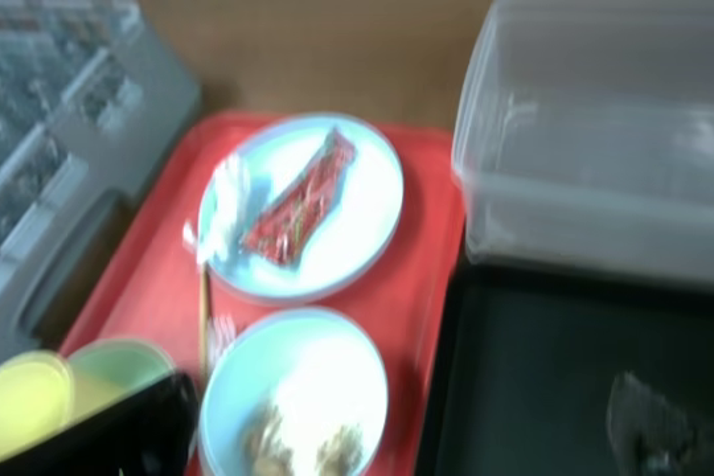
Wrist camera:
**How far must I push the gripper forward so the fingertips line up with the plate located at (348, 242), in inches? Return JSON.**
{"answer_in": 10.2}

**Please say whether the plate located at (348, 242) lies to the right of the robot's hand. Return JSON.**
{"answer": false}

